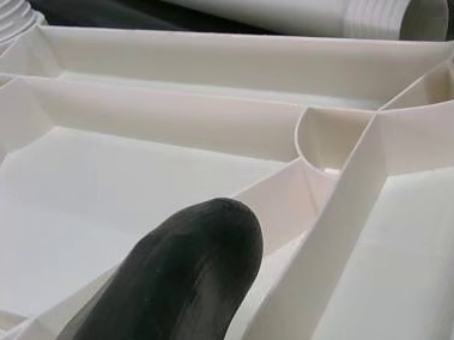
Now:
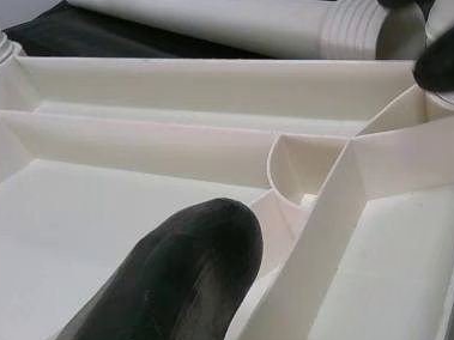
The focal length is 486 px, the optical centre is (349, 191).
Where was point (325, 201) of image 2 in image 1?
[349, 175]
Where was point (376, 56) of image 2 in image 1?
[400, 37]
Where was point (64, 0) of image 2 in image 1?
out of view
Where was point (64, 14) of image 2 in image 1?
out of view
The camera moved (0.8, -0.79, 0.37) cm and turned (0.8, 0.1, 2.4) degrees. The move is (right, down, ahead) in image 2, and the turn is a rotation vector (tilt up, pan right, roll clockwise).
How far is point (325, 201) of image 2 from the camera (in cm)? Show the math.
In image 1: (349, 175)
Lens distortion: small
Corrected for the turn = (349, 175) rotated by (-0.8, -0.1, -2.4) degrees = (348, 182)
Parallax in x = 348 - 325 = 23 px
Pixels from centre = 348 - 349 = -1 px
Depth = (focal length * move right - pixels from centre * move ahead) / parallax = (486 * 0.8 - (-1) * 0.37) / 23 = (388.8 - (-0.37)) / 23 = 389.17 / 23 = 16.9 cm
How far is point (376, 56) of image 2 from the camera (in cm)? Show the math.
In image 1: (400, 37)
Lens distortion: small
Corrected for the turn = (400, 37) rotated by (-0.8, -0.1, -2.4) degrees = (393, 42)
Parallax in x = 393 - 376 = 17 px
Pixels from centre = 393 - 349 = 44 px
Depth = (focal length * move right - pixels from centre * move ahead) / parallax = (486 * 0.8 - 44 * 0.37) / 17 = (388.8 - 16.28) / 17 = 372.52 / 17 = 21.9 cm
